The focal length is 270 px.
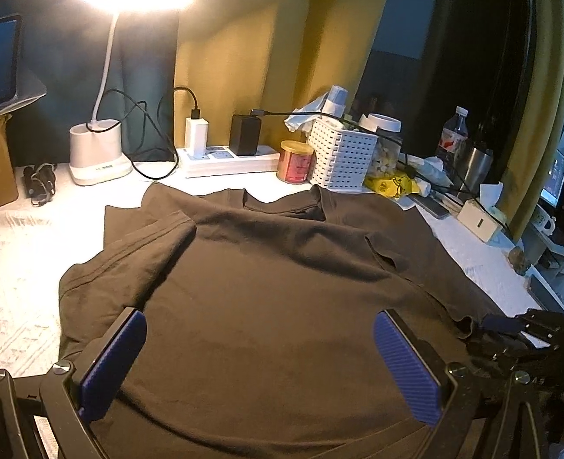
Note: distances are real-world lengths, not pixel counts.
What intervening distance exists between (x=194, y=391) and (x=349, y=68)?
492 mm

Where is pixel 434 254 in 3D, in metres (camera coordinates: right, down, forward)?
(0.221, 0.034, 0.340)

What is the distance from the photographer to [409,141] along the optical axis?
2.816 feet

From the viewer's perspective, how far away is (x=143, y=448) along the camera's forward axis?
10.7 centimetres

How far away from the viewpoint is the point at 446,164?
0.585 m

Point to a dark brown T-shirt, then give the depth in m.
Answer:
[264, 295], 0.241 m

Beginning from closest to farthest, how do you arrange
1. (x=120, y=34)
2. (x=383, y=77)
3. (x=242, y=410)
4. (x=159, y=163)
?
(x=242, y=410) → (x=120, y=34) → (x=159, y=163) → (x=383, y=77)

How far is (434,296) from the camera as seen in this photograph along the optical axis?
0.901ft

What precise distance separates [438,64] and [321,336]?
1088 millimetres

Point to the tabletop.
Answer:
(25, 295)

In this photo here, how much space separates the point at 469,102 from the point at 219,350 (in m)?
1.181

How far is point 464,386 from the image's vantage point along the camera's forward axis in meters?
0.055

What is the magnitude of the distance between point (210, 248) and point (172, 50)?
31.7 cm

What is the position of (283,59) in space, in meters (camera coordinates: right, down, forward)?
(0.007, -0.301, 0.406)

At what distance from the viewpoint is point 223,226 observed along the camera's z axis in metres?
0.289

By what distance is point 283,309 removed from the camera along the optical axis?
232 mm

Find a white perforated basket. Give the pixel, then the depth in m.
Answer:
(344, 158), 0.422 m

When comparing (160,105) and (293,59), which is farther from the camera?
(293,59)

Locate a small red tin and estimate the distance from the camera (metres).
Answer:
(297, 161), 0.432 metres

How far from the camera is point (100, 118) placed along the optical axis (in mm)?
338

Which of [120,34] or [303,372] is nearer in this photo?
[303,372]
